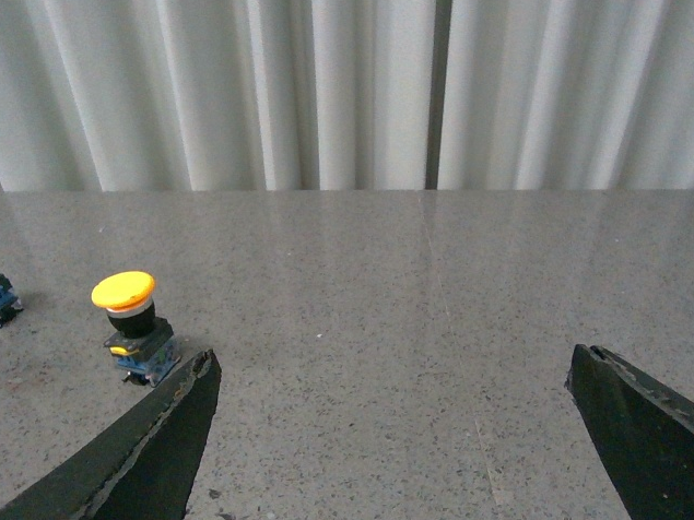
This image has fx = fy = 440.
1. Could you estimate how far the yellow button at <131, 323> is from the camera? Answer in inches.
About 11.4 inches
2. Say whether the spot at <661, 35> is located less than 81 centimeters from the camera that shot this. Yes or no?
Yes
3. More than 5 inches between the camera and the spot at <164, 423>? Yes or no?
No
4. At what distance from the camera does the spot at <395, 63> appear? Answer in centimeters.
About 58.6 centimeters
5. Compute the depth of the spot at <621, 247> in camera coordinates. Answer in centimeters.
About 48.9 centimeters
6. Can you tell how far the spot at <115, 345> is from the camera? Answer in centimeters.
About 29.3 centimeters
